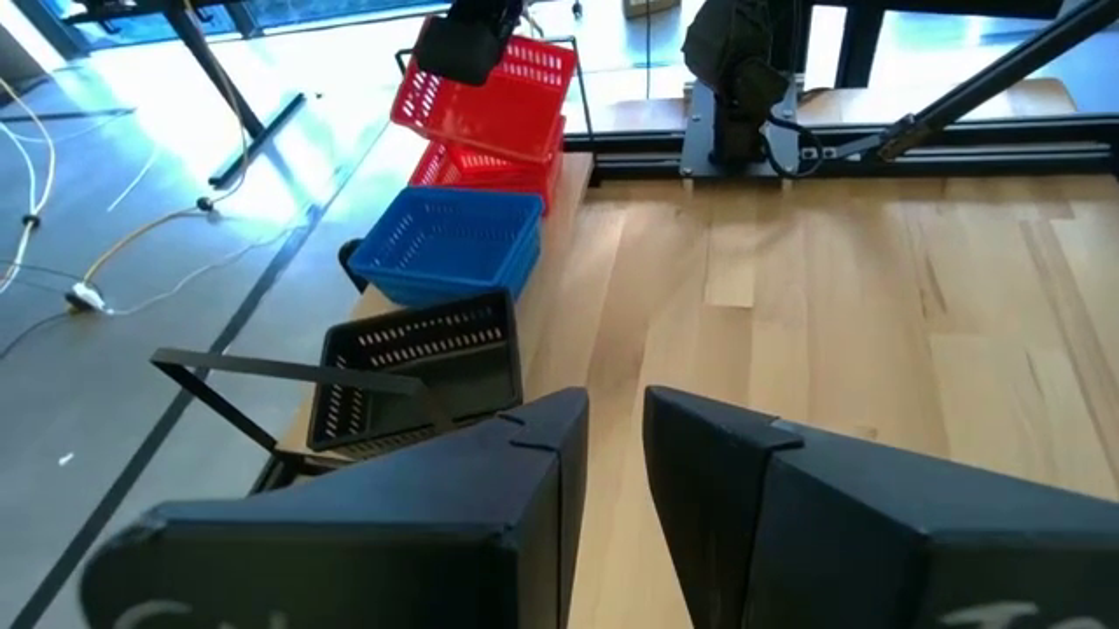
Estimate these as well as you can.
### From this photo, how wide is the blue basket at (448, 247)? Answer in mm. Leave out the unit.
169

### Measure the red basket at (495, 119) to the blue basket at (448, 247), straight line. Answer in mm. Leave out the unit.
145

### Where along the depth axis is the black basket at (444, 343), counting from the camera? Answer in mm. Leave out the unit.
500

